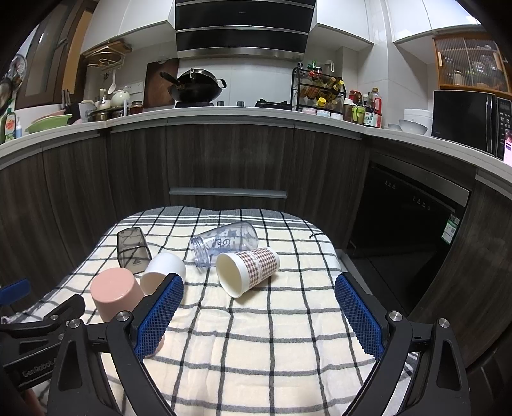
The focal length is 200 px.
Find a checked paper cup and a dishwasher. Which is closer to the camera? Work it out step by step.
Checked paper cup: at (246, 269), depth ≈ 28.3 cm
Dishwasher: at (410, 218), depth ≈ 58.6 cm
Compare the depths: 28.3 < 58.6
Closer to the camera: checked paper cup
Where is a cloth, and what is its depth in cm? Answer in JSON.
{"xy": [256, 352], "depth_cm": 21.2}
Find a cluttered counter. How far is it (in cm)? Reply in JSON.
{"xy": [224, 110], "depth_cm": 74.0}
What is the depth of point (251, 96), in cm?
120.9
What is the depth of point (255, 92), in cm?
119.3
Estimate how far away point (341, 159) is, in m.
0.881
